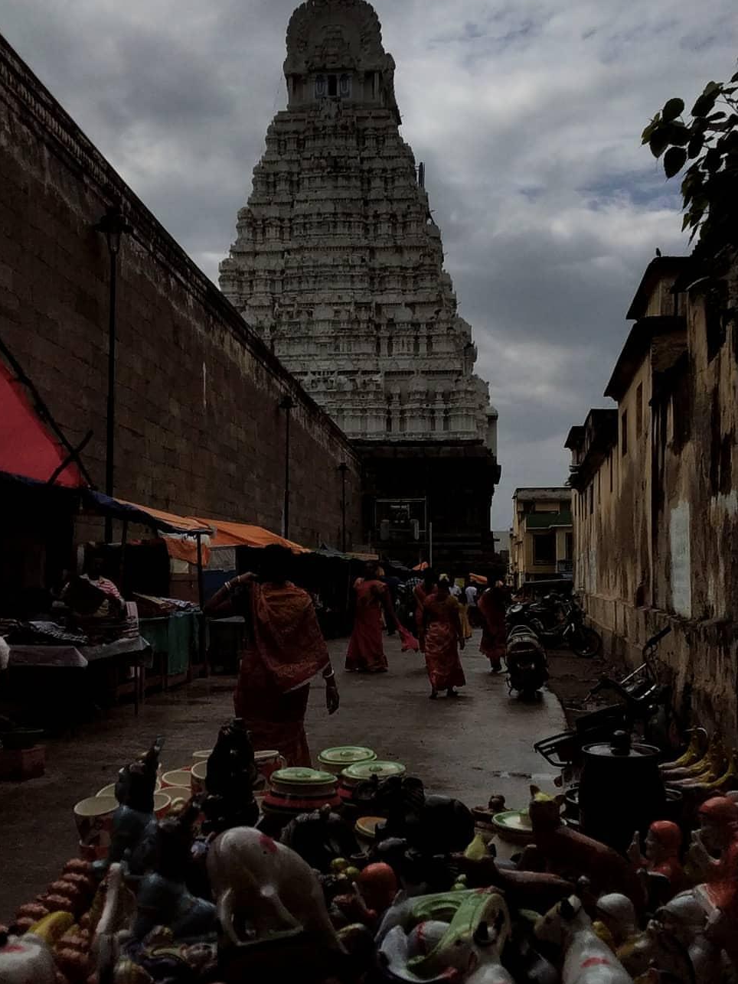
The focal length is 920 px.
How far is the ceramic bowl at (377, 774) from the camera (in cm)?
345.7
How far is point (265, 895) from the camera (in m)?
1.997
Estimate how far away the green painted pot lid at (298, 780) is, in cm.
309.8
